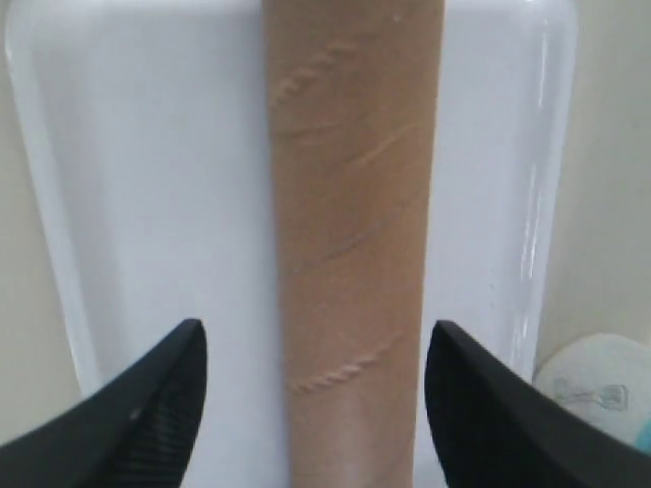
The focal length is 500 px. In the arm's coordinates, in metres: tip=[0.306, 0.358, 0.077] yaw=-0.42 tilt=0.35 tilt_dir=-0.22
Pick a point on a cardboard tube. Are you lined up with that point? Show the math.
Cardboard tube: pixel (353, 63)
Going straight down, the gripper lands at: (251, 249)
Gap right in the image ≈ 0.019 m
Gap up in the image ≈ 0.068 m
Image right, in the arm's axes = (cos(yaw), sin(yaw)) = (cos(-0.42), sin(-0.42)) = (0.913, -0.408)
Image up, in the arm's axes = (-sin(yaw), cos(yaw)) = (0.408, 0.913)
Move = gap right · image right + gap up · image up = 0.019 · (0.913, -0.408) + 0.068 · (0.408, 0.913) = (0.045, 0.054) m
New position = tip + move = (0.306, 0.358) + (0.045, 0.054) = (0.351, 0.412) m
Distance to move = √(0.045² + 0.054²) = 0.070 m
Lined up (within 0.02 m)? 0.070 ≥ 0.02, so no
